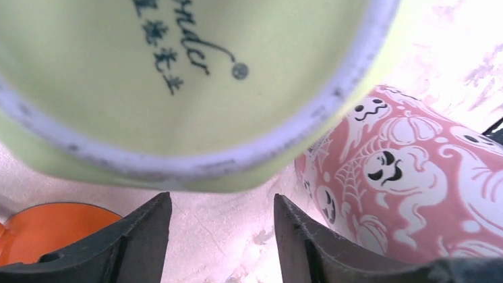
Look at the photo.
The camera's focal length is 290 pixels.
Looking at the gripper, is the orange mug at pixel <51, 225> off to its left or its right?
left
Depth to the orange mug at pixel <51, 225>, please. [cm] Just the number.
15.4
